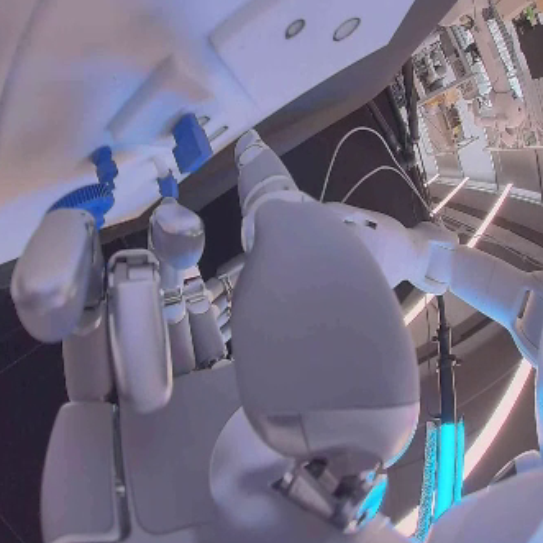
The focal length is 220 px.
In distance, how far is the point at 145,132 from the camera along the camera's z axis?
0.104 meters

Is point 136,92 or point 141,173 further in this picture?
point 141,173

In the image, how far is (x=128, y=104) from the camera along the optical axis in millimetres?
80

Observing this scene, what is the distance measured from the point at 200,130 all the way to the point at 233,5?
0.217 feet

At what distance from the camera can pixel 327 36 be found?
110 mm

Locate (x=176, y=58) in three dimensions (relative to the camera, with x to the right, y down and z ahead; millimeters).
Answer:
(-41, -77, 74)

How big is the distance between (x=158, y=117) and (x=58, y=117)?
0.056m

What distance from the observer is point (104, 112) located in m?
0.074

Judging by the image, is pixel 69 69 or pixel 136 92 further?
pixel 136 92

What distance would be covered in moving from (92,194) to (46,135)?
0.248 ft

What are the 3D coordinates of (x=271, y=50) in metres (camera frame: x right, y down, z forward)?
(0.004, -0.099, 0.099)

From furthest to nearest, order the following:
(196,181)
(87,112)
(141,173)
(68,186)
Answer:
1. (196,181)
2. (141,173)
3. (68,186)
4. (87,112)

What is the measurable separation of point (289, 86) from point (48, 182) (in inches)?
7.65

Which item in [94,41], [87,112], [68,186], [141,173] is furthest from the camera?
[141,173]

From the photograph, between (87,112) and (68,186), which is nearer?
(87,112)

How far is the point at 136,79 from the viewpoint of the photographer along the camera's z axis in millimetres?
71

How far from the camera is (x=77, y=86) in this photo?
0.050 metres

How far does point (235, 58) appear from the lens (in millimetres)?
91

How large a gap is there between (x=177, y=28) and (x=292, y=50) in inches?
3.10

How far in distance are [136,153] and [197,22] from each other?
3.96 inches

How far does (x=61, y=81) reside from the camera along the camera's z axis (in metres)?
0.042

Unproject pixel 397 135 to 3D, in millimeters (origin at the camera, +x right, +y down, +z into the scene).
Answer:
(410, -322, 588)

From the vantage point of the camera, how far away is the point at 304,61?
133mm
